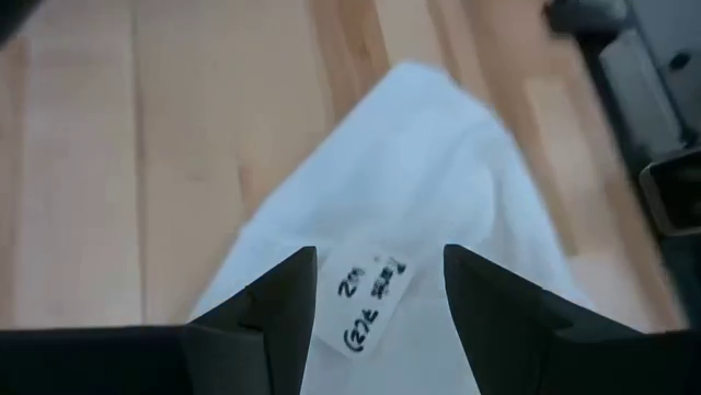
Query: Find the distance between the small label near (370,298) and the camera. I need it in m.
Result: 0.152 meters
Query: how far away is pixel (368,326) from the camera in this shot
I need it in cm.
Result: 14.7 centimeters
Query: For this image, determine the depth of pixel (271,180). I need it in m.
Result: 0.174 meters
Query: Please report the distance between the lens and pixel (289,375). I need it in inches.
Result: 3.0 inches
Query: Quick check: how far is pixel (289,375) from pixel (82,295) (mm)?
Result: 117 millimeters
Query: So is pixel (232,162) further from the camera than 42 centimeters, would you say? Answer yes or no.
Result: no
